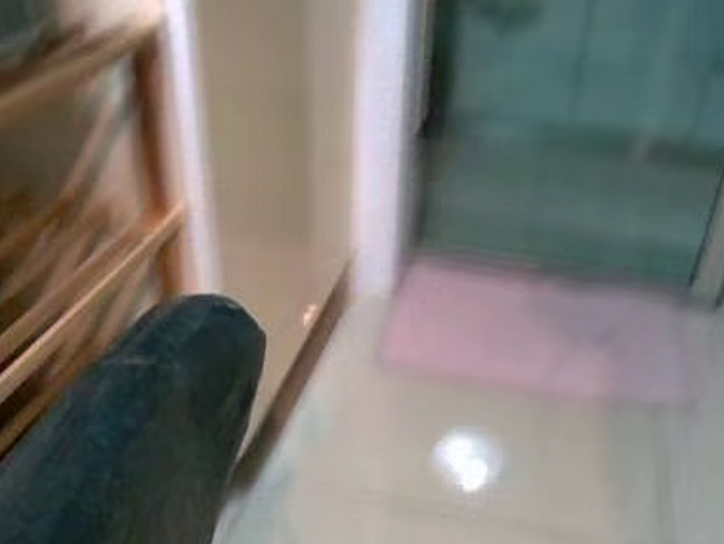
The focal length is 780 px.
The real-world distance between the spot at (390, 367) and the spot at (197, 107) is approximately 583 mm.
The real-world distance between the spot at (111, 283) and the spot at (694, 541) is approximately 735 mm.
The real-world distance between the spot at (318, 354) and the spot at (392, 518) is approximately 327 mm.
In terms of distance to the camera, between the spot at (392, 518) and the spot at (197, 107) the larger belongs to the spot at (392, 518).
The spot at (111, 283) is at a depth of 712 mm.
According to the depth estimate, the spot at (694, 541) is 916 mm from the camera.
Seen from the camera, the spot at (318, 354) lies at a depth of 1223 mm.
